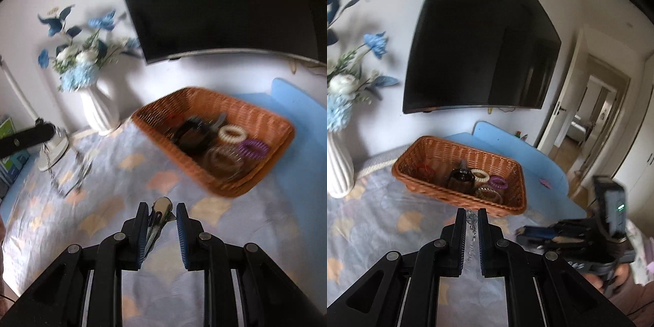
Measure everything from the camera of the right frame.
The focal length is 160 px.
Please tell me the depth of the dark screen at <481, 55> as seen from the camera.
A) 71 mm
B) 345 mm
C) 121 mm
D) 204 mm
B
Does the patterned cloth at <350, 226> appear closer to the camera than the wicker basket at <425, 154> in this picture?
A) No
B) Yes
B
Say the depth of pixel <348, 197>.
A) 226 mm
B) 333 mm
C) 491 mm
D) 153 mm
A
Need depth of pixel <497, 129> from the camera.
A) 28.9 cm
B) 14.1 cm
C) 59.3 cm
C
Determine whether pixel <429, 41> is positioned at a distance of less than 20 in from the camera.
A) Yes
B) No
A
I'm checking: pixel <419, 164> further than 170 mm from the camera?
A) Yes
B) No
A
